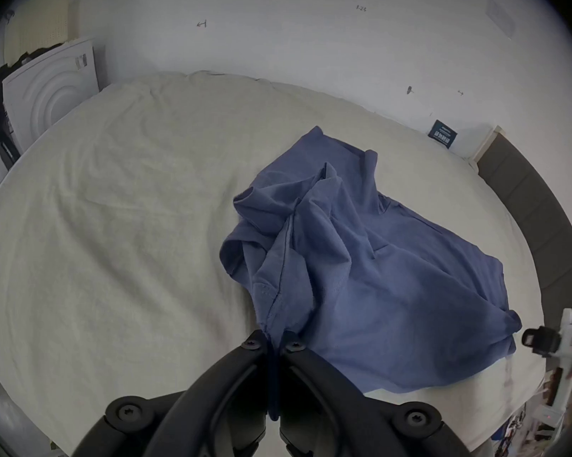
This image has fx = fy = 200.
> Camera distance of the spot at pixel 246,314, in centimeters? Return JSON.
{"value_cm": 18.1}
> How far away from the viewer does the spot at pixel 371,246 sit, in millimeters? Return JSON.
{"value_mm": 257}
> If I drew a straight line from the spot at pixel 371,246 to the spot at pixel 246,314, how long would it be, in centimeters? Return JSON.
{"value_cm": 18.1}
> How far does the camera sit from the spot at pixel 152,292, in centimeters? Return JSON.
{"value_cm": 16.9}
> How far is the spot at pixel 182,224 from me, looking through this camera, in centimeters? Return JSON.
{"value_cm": 22.2}
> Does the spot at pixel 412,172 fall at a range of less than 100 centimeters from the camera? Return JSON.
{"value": true}
